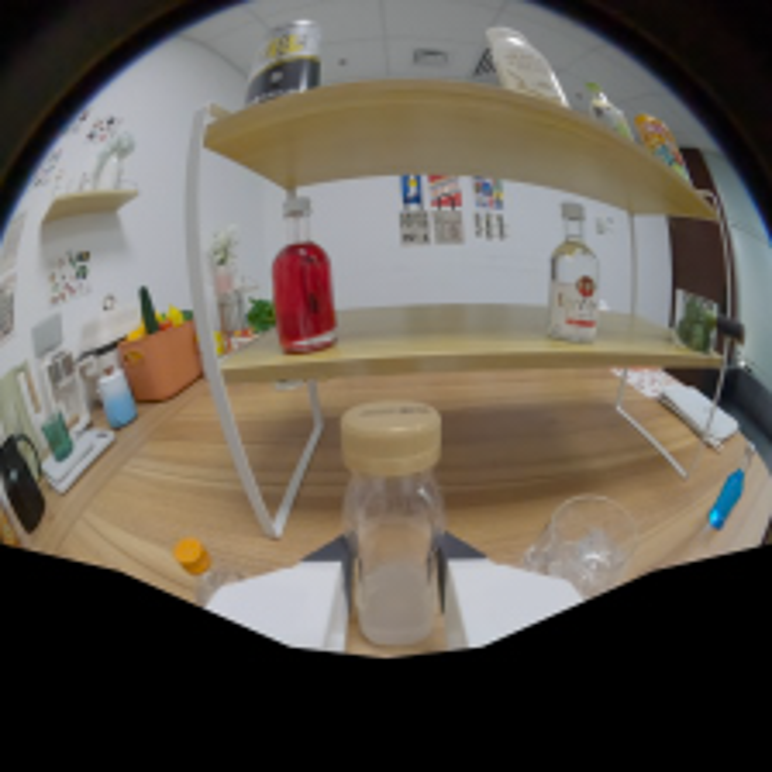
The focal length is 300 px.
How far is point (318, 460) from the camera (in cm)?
34.4
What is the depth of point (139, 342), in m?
0.461
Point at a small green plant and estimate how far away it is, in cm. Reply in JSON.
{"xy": [260, 315], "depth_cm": 127.7}
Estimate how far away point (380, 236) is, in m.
1.772
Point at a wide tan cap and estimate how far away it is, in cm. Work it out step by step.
Position in the image: (391, 435)
Edge pixels: (342, 439), (439, 439)
Span in pixels = 439 - 342 = 97 px
True span ~ 3.1 cm
Depth = focal length * true span / span in pixels = 300 * 3.1 / 97 = 9.6 cm
